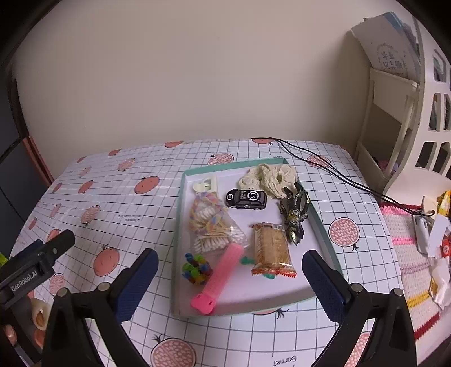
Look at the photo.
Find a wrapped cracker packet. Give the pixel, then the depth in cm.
(272,248), 21.1 cm
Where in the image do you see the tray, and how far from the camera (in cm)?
(179,225), 29.7 cm
